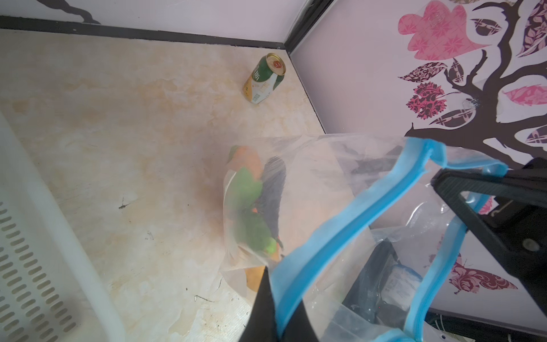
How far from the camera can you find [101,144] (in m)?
0.30

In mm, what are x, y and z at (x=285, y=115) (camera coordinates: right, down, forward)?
(26, -130, 571)

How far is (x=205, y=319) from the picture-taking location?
31.3 centimetres

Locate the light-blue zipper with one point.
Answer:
[340, 223]

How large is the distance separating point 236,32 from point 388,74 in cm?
45.6

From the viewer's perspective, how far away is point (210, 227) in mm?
360

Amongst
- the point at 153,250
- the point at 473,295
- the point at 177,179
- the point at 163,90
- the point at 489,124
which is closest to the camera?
the point at 153,250

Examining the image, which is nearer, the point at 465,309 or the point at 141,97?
the point at 141,97

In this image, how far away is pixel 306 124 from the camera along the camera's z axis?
2.028 ft

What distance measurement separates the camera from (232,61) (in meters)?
0.52

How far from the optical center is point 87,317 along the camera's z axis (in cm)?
24.4

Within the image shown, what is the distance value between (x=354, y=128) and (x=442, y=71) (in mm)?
254

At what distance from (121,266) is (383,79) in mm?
704

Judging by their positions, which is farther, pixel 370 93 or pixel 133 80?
pixel 370 93

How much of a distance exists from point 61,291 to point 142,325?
108 millimetres

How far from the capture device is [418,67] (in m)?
0.49

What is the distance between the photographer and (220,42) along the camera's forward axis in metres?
0.53

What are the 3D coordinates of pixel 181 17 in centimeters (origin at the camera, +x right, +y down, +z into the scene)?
(-22.4, -31.8, 44.7)
